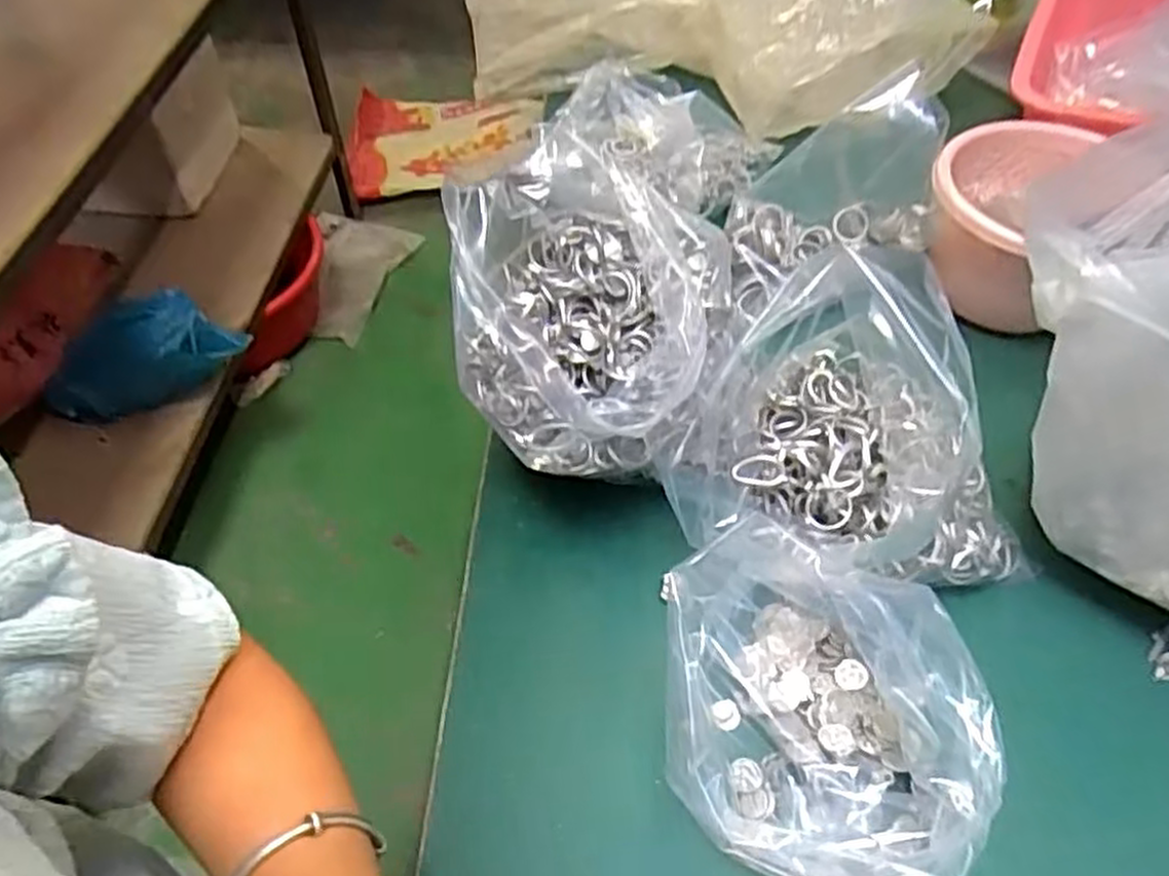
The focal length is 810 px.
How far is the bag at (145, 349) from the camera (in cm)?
115.7
